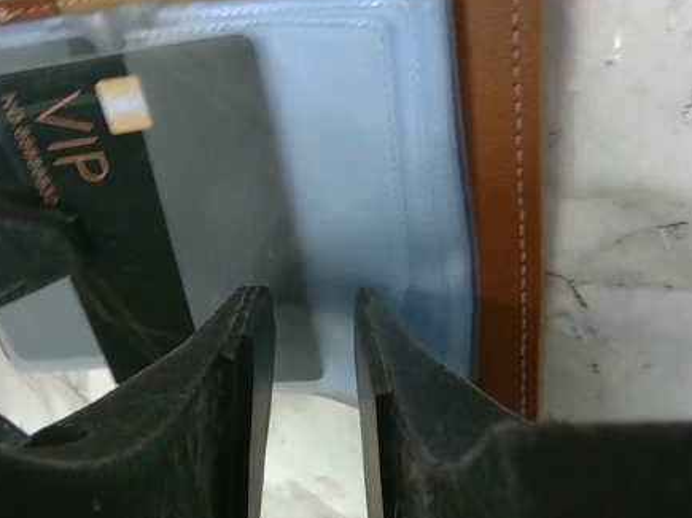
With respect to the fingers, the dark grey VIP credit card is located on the left.
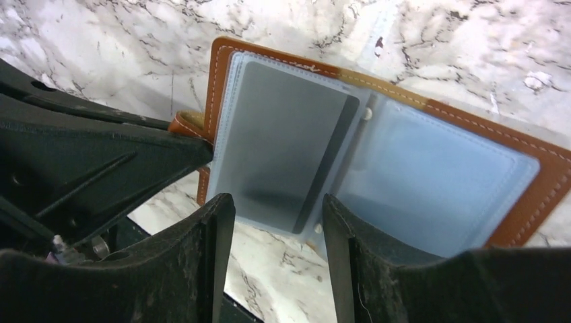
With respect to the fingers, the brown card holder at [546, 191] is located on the right.
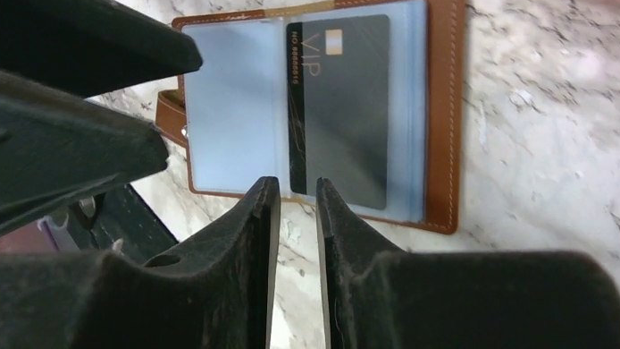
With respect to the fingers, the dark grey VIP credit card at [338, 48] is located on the right.
